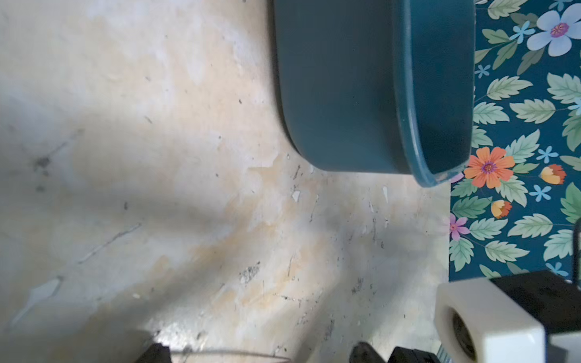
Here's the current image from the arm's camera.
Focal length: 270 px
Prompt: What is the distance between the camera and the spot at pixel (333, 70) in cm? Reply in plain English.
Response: The spot at pixel (333, 70) has a depth from the camera of 13cm.

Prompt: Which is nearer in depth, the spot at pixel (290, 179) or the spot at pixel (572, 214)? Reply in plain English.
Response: Of the spot at pixel (290, 179) and the spot at pixel (572, 214), the one in front from the camera's view is the spot at pixel (290, 179).

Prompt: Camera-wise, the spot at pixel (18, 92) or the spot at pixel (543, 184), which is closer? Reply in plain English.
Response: Between the spot at pixel (18, 92) and the spot at pixel (543, 184), the one closer to the camera is the spot at pixel (18, 92).

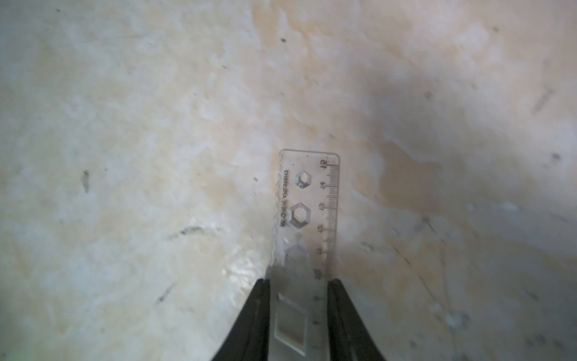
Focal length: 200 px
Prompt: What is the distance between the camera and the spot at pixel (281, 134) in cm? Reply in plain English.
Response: The spot at pixel (281, 134) has a depth from the camera of 10cm.

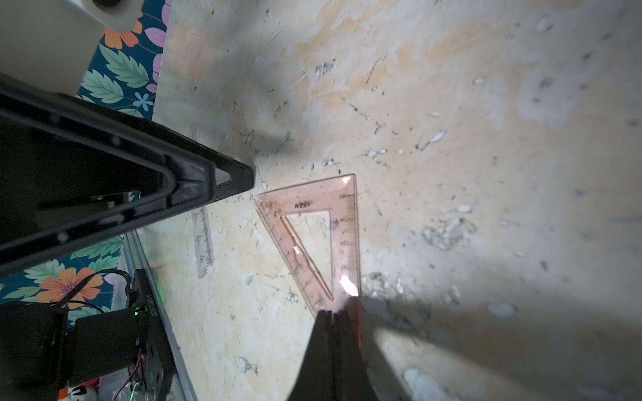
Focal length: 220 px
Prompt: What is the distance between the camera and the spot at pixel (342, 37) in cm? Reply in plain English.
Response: The spot at pixel (342, 37) has a depth from the camera of 11cm.

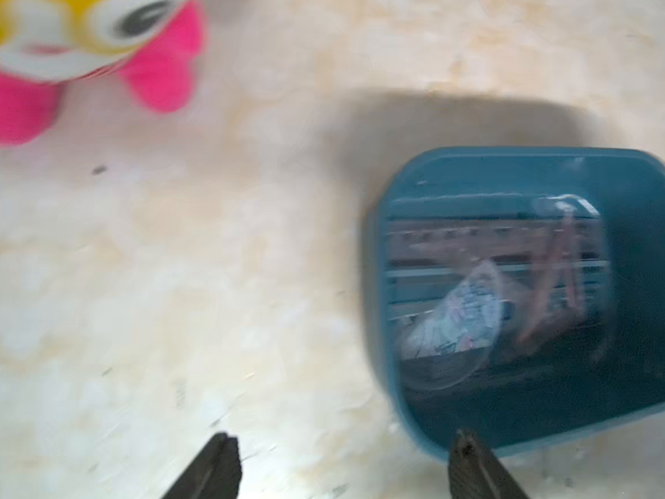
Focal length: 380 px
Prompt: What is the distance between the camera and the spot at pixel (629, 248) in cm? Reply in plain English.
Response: The spot at pixel (629, 248) has a depth from the camera of 30cm.

